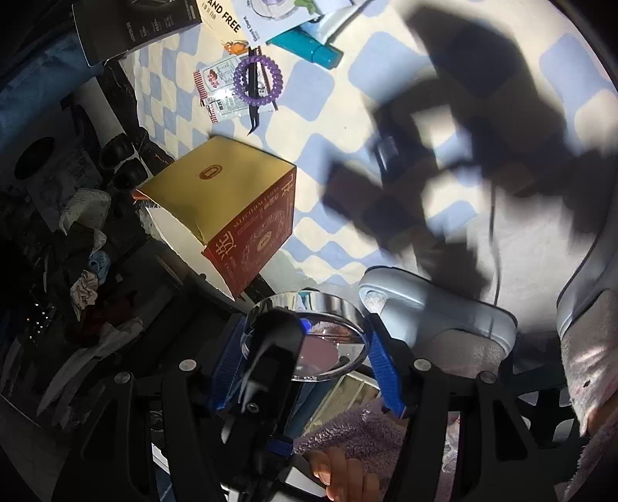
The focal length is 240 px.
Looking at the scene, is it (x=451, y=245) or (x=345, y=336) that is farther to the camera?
(x=451, y=245)

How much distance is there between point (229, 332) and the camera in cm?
10.0

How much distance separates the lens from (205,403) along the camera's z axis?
6.3 cm

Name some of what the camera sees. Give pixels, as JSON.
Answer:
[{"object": "clear round dental-floss case", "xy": [309, 335]}]

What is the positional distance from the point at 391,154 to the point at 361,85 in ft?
0.172

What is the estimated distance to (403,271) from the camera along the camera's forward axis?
0.225m

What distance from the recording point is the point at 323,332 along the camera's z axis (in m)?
0.109

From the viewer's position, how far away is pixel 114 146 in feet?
1.457

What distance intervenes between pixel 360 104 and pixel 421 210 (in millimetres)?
90

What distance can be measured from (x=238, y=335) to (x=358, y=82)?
16.2 cm

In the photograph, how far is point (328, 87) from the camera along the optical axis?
0.132 metres

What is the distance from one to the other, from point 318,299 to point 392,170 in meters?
0.110

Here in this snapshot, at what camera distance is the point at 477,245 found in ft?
0.489

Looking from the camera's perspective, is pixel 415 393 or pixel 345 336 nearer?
pixel 415 393

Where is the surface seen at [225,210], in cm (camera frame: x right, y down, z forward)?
(-5.8, -3.7, 17.3)

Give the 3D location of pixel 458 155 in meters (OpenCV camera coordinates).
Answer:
(0.098, -0.065, 0.115)

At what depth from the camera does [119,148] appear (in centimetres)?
45.4

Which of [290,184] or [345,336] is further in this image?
[290,184]
